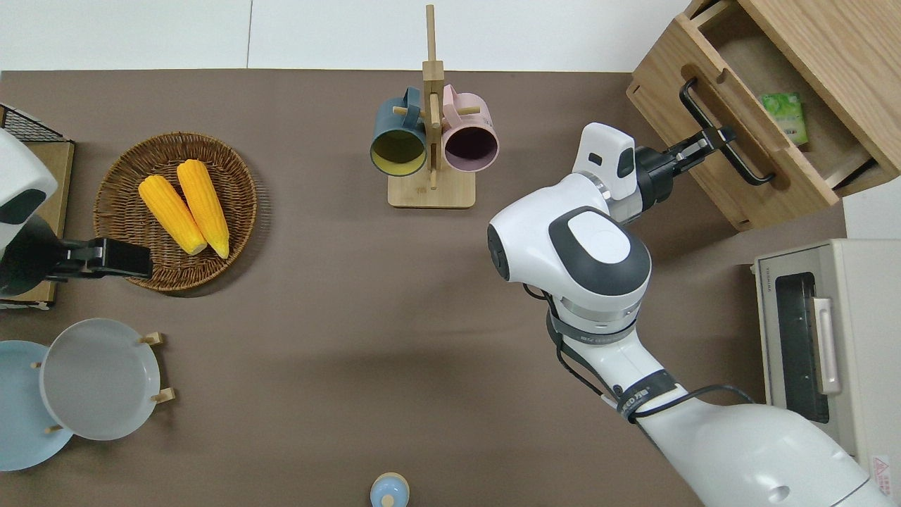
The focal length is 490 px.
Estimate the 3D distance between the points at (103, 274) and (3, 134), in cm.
15.2
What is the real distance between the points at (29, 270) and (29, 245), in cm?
2.2
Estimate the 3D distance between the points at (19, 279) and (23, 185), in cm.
9.4
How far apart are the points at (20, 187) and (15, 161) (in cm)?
2.1
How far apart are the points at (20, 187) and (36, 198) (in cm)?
1.3
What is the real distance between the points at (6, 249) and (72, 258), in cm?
6.0
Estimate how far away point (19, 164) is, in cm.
35.3
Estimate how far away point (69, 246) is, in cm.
43.3
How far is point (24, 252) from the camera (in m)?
0.388
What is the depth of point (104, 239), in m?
0.439
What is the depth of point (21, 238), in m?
0.386
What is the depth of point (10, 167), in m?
0.351
